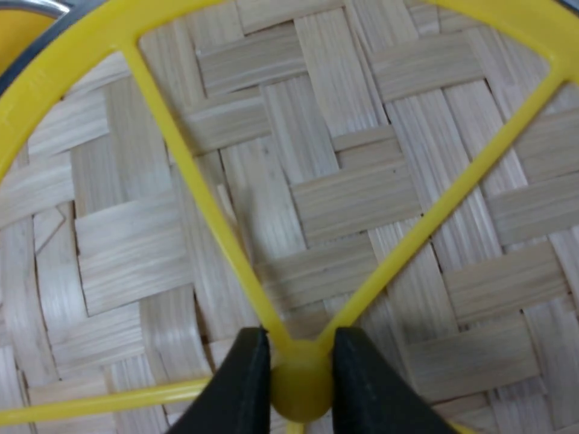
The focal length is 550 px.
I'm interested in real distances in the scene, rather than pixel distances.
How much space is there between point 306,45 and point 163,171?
4.8 centimetres

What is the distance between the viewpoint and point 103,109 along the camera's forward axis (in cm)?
14.5

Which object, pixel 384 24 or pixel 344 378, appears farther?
pixel 384 24

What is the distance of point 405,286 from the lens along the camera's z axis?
12.5 cm

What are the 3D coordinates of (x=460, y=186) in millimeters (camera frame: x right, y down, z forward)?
(40, -7, 131)

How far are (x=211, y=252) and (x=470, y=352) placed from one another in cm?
6.4

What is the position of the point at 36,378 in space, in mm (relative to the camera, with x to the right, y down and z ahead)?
(-62, 40, 133)

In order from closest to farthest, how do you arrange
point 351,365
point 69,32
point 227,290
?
point 351,365 → point 227,290 → point 69,32

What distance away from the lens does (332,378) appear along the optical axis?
0.348 feet

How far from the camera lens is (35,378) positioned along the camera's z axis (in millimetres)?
133

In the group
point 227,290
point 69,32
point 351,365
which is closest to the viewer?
point 351,365

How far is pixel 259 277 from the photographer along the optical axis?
0.126 metres

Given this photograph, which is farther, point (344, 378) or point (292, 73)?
point (292, 73)

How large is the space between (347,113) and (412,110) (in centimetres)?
1.6

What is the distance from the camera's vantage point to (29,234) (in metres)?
0.141

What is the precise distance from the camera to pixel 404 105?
134 millimetres

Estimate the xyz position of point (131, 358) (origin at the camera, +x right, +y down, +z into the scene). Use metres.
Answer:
(-0.037, 0.034, 0.129)

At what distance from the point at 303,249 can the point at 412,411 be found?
5.3 cm

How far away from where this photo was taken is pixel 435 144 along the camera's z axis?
13.2 centimetres

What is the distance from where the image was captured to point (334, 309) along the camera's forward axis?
4.87 inches

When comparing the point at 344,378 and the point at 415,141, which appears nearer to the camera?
the point at 344,378

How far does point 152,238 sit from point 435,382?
7.4cm
